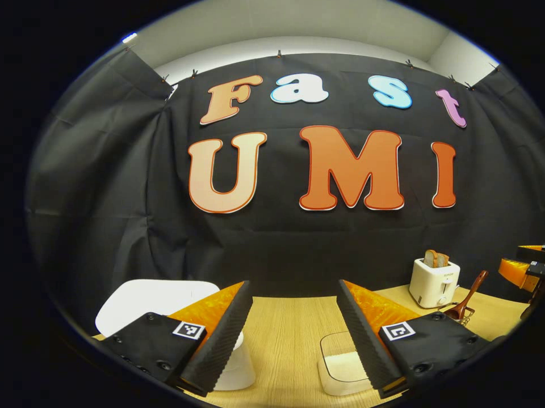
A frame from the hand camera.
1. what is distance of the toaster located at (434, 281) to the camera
31.4 cm
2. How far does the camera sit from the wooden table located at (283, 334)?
39.7 cm
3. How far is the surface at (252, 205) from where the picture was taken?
59.6 cm
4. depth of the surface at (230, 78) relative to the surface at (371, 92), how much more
16.1 cm
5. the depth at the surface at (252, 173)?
59.4 cm
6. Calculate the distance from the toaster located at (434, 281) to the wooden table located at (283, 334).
47.2 cm
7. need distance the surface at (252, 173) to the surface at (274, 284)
45.7 cm
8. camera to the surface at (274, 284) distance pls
61.1 cm
